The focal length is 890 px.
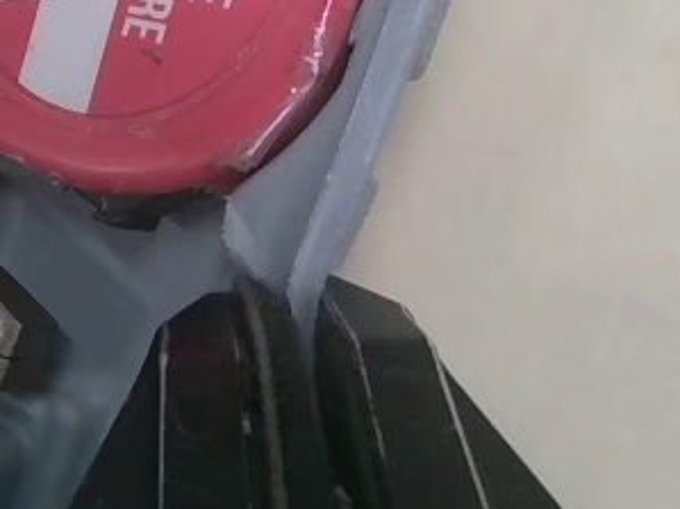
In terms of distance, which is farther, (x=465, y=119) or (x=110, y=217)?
(x=465, y=119)

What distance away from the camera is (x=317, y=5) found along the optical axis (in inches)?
3.61

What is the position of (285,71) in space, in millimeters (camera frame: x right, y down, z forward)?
(-6, -19, 92)

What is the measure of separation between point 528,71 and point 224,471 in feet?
0.272

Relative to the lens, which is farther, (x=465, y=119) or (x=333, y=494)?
(x=465, y=119)

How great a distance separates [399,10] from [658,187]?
2.02 inches

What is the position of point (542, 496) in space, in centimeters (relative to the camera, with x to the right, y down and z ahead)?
(1.5, 1.8, 6.9)

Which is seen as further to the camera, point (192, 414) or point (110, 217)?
point (110, 217)

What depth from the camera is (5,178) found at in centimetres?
11.0

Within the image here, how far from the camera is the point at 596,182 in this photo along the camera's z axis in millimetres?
124

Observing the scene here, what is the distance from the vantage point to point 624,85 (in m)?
0.126

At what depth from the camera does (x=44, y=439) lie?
101 millimetres

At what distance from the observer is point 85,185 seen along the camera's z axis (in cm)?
9.5

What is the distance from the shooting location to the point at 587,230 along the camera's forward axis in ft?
0.403

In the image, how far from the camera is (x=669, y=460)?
0.382 feet

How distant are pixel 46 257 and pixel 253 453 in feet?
0.175

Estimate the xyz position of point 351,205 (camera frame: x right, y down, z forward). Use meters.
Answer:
(0.001, -0.005, 0.089)

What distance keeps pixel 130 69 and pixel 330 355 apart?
0.039 metres

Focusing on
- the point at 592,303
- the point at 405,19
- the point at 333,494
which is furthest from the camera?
the point at 592,303

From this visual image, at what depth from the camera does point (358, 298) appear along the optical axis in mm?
87

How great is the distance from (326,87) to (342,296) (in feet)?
0.071

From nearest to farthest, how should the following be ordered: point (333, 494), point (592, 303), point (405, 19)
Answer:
point (333, 494) < point (405, 19) < point (592, 303)
